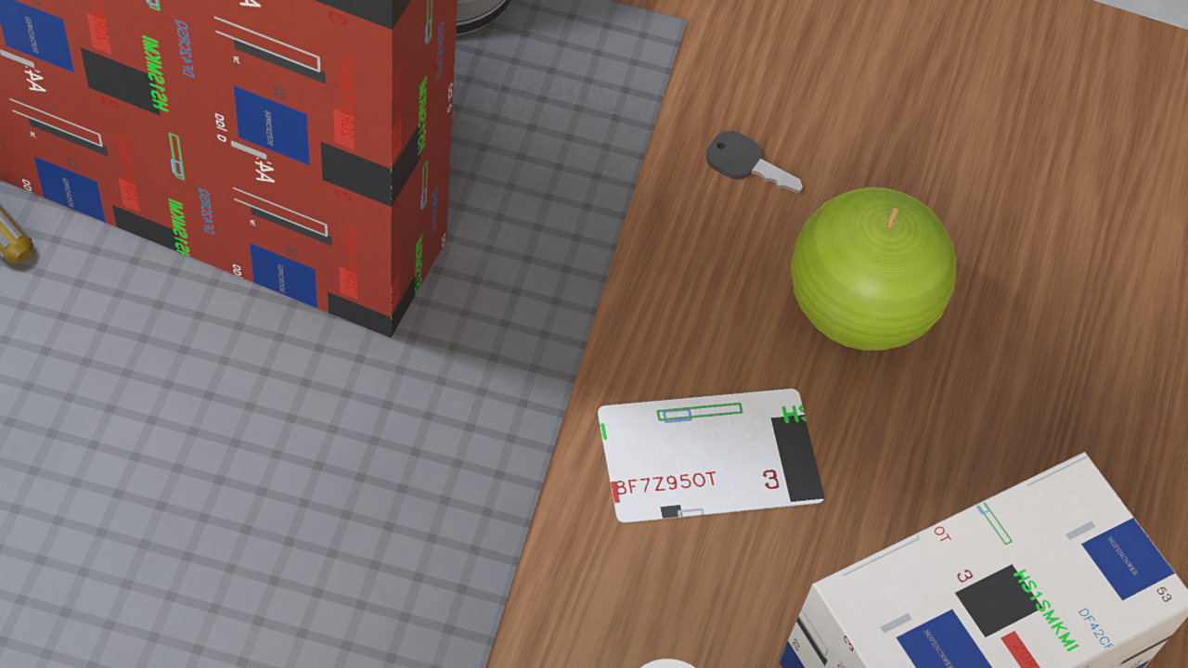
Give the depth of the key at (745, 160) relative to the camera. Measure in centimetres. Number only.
87.4
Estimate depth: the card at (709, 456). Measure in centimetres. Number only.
79.3
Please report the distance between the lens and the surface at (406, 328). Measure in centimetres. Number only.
81.2
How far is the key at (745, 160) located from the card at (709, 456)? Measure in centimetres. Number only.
15.3
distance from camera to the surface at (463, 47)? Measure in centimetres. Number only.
89.7
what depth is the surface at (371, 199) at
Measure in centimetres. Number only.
73.1
